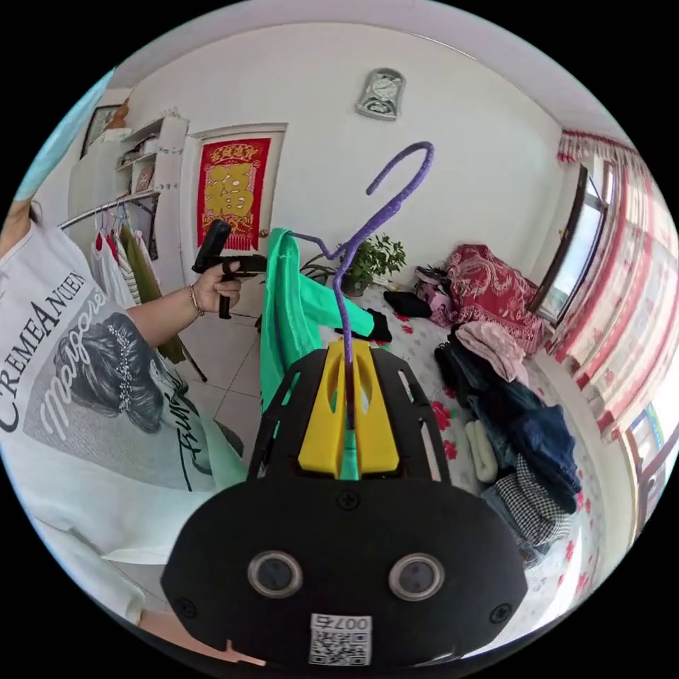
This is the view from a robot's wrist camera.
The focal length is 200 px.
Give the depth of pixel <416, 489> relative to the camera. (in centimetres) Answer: Approximately 4.5 centimetres.
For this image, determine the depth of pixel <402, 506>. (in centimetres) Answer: Approximately 4.2 centimetres.
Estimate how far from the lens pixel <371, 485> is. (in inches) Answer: Approximately 1.9 inches.
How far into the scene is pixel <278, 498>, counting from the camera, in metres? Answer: Approximately 0.044 metres.
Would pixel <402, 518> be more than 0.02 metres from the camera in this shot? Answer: Yes.
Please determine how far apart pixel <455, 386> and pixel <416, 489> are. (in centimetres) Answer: Approximately 70.1 centimetres.
